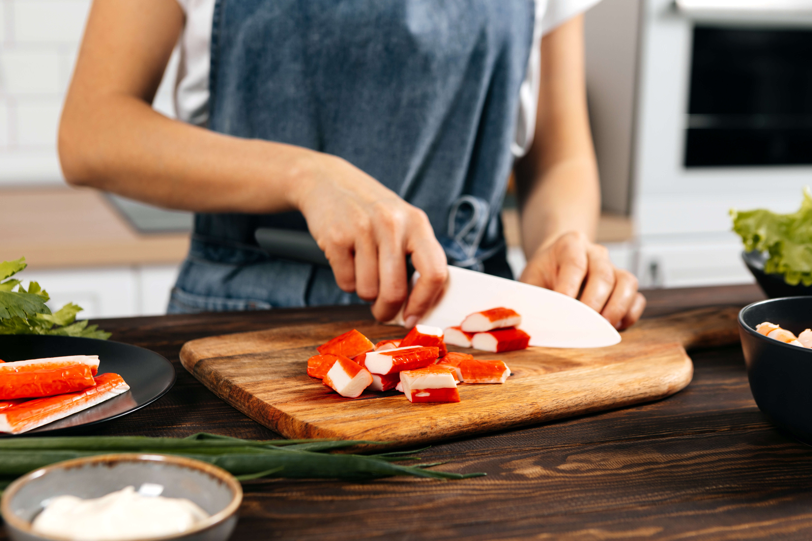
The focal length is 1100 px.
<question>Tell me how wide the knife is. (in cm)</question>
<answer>About 4.2 centimetres, judging by the image.</answer>
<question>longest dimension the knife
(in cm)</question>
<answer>30.0 centimetres end to end.</answer>
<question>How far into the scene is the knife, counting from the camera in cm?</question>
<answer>The depth is 88.6 centimetres.</answer>
